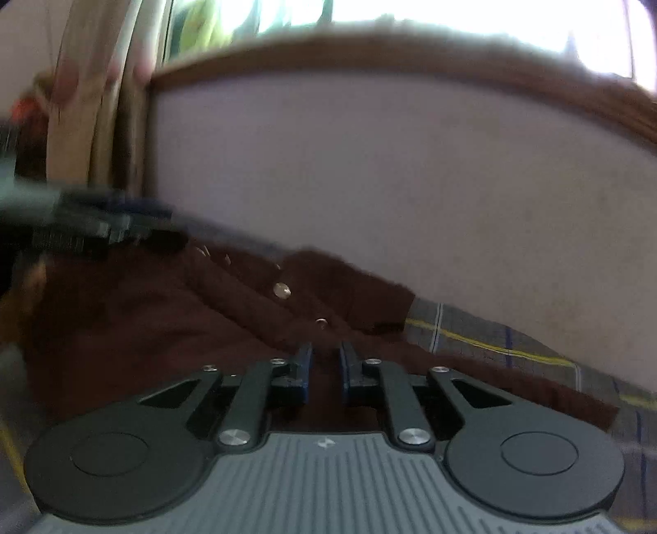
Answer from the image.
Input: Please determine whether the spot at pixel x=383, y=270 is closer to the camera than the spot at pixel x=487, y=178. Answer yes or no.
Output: no
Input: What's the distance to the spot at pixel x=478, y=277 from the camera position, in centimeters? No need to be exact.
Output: 42 cm
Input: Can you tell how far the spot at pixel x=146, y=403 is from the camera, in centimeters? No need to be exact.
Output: 6 cm
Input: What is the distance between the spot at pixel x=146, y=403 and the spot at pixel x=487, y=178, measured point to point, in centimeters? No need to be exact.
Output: 43 cm
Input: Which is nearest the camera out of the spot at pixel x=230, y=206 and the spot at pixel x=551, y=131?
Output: the spot at pixel x=551, y=131
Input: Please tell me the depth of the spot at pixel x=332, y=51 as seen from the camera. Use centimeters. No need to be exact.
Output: 39 cm
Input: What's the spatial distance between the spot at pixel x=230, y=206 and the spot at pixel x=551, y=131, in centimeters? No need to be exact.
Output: 60 cm
